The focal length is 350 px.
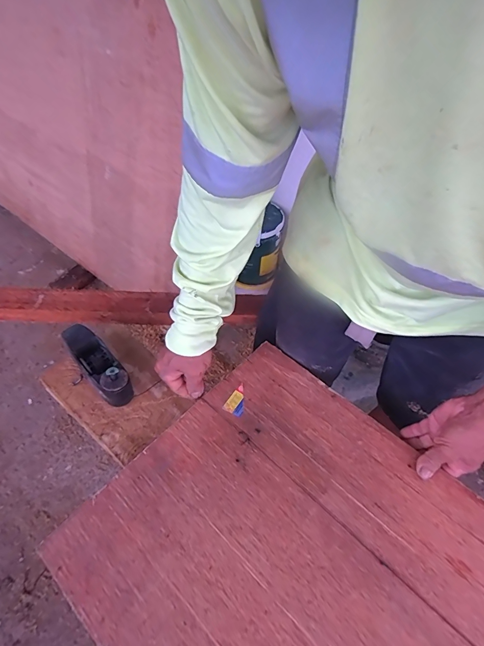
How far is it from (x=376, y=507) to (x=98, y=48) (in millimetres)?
1106

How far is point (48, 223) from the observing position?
1371mm

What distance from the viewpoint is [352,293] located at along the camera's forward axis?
18.22 inches

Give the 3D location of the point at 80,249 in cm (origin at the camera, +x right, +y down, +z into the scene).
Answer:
(-60.3, -27.5, 129.9)

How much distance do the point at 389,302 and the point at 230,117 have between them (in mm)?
291

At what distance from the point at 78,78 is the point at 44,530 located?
3.814 feet

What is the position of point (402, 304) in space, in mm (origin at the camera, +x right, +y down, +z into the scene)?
(199, -23, 429)

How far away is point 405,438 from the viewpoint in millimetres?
511

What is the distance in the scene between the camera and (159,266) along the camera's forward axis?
1095 mm

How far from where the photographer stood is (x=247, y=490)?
434 mm

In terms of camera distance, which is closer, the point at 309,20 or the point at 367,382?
the point at 309,20

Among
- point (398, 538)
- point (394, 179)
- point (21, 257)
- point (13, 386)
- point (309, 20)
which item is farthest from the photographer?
point (21, 257)

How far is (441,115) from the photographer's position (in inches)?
7.00

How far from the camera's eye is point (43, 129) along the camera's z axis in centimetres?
115.9

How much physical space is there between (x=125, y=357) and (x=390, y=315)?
0.41 meters

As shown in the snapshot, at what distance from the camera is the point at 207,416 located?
0.49 metres

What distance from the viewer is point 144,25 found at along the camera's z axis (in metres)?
0.74

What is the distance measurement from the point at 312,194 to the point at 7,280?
140.1 centimetres

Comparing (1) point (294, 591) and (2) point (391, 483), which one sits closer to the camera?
(1) point (294, 591)

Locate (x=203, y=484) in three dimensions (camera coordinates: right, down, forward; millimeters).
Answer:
(-48, 201, 433)

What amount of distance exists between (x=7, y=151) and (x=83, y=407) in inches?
53.74

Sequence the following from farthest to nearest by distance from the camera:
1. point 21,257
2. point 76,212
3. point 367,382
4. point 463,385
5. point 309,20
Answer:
point 21,257 → point 76,212 → point 367,382 → point 463,385 → point 309,20

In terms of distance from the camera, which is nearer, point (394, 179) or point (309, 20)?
point (309, 20)
